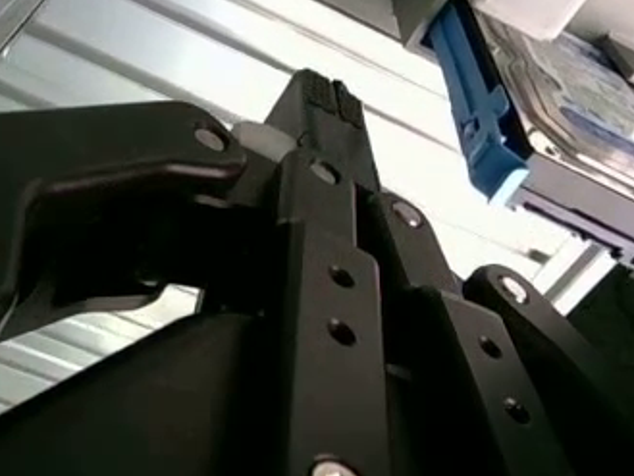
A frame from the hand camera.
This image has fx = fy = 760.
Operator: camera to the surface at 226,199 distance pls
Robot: The depth is 0.111 m.
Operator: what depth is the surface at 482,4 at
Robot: 0.207 m from the camera.
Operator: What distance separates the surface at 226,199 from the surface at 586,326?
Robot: They're about 1.590 m apart.
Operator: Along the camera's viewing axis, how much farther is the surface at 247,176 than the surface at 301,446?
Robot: Approximately 0.053 m.
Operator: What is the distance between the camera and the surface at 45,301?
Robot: Approximately 0.098 m.
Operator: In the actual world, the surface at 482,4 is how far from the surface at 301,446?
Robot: approx 0.167 m
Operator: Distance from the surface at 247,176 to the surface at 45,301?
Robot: Approximately 0.038 m.
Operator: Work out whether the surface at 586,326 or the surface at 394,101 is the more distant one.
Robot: I think the surface at 586,326.
